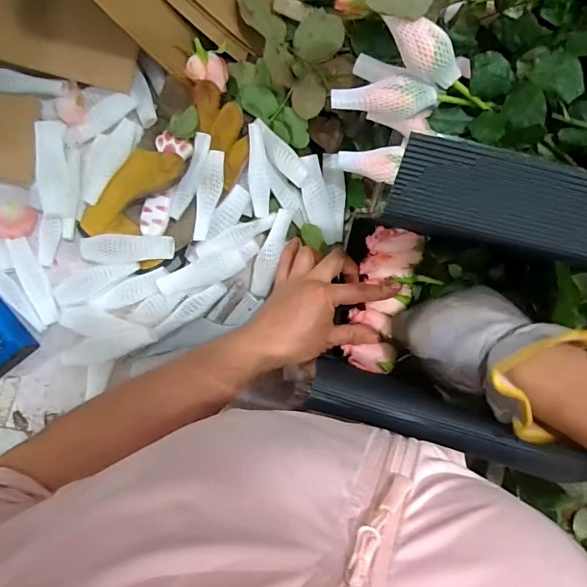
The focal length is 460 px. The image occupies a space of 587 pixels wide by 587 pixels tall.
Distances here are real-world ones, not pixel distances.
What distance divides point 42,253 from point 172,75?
22.1 centimetres

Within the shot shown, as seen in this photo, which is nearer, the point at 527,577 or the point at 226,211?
the point at 527,577

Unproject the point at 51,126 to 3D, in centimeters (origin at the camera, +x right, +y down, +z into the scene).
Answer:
(-23.5, -16.3, 46.7)

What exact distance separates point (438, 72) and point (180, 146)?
253mm

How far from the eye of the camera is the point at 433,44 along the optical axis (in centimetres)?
33.9

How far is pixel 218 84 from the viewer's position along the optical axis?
1.499 ft

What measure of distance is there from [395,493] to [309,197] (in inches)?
12.57

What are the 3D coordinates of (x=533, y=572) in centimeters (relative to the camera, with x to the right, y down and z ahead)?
(10.2, 11.9, 18.6)

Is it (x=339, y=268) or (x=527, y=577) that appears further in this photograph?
(x=339, y=268)

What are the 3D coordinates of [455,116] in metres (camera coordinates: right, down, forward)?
(0.140, -0.153, 0.386)

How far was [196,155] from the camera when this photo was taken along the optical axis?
0.464 meters

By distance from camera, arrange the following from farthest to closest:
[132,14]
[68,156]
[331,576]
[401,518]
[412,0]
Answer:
[68,156] → [132,14] → [412,0] → [401,518] → [331,576]

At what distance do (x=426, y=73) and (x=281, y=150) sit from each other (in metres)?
0.157

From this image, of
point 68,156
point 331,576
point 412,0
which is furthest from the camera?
point 68,156

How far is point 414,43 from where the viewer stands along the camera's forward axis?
13.43 inches

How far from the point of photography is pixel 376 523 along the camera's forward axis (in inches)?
7.33

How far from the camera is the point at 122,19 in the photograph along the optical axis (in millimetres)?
399

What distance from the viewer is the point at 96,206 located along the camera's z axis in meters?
0.464

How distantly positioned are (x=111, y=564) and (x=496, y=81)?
1.330 feet

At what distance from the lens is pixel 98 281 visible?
19.25 inches

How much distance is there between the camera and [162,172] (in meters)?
0.441

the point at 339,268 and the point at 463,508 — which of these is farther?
the point at 339,268

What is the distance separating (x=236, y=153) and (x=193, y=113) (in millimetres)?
57
